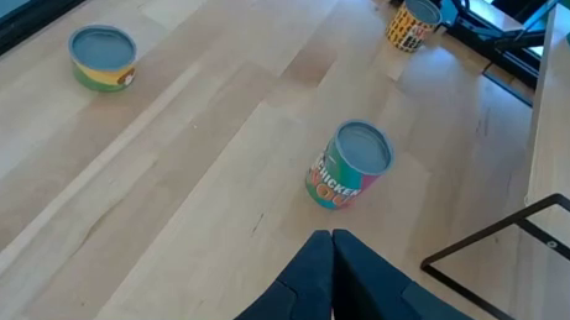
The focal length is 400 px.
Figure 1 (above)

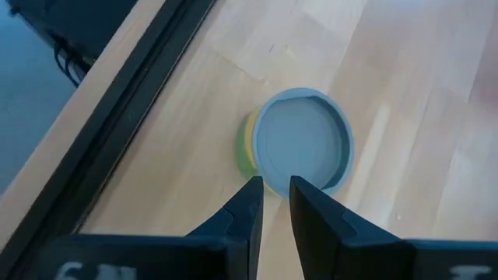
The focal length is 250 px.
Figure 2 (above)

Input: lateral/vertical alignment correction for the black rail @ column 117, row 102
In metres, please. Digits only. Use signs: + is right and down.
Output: -0.075, -0.032
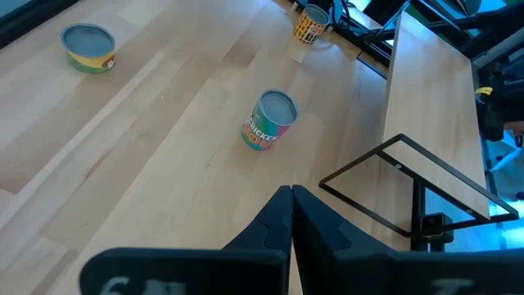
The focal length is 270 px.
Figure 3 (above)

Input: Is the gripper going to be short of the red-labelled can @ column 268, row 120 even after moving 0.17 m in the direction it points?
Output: Yes
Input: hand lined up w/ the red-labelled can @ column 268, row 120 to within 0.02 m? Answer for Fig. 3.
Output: No
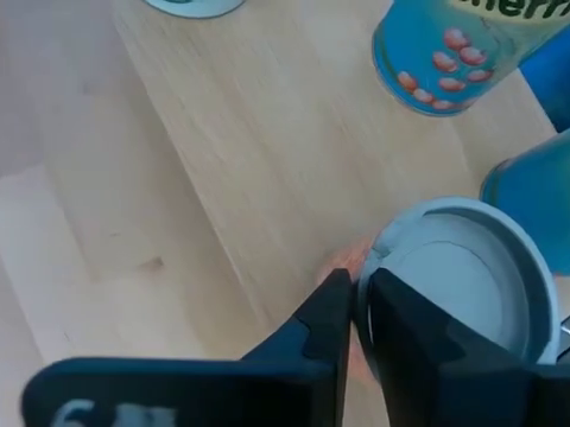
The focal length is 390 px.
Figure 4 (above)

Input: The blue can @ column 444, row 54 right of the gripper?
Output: Yes
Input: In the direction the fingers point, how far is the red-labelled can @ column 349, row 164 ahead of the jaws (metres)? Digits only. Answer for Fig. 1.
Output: 0.270
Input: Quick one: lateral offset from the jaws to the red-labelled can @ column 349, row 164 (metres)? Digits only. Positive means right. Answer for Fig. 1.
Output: 0.045
